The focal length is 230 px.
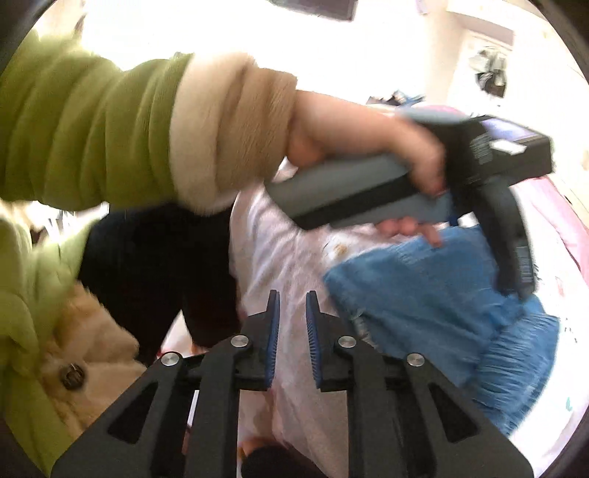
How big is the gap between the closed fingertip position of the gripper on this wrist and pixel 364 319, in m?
0.06

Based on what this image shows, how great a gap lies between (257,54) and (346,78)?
0.67m

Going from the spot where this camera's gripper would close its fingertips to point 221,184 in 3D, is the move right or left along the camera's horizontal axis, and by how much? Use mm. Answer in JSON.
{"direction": "left", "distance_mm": 45}

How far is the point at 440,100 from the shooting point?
7.371 ft

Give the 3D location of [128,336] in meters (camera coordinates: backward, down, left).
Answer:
(-0.155, 0.088, 0.152)

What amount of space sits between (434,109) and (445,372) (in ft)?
0.57

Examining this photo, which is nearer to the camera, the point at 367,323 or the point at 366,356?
the point at 366,356

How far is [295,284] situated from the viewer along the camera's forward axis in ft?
0.64

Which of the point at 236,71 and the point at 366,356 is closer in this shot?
the point at 366,356

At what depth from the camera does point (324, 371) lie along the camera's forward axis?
6.8cm

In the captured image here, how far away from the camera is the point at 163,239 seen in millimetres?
242

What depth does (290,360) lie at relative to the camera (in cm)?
17.3

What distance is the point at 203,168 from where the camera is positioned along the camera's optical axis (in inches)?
4.68

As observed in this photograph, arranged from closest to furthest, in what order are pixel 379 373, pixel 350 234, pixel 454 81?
pixel 379 373 → pixel 350 234 → pixel 454 81

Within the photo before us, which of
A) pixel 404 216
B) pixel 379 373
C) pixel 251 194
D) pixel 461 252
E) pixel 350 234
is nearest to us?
pixel 379 373

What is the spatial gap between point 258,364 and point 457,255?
186 millimetres

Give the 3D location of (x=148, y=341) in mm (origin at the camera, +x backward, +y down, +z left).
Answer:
(-225, 128, 185)

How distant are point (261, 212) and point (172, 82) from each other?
0.17 metres

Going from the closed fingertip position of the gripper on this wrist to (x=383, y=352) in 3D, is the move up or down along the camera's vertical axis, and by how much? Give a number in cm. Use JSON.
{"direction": "down", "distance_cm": 3.7}

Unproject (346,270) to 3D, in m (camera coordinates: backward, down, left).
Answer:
(-0.171, 0.022, -0.042)

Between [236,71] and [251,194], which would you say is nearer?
[236,71]

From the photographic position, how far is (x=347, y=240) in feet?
0.69

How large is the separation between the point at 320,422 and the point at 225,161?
0.660 ft

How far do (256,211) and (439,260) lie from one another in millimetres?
196

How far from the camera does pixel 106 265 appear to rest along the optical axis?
7.68 inches

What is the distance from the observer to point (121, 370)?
0.13 metres

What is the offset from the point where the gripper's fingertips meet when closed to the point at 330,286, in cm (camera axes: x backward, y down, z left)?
(-4.0, -0.3, -2.7)
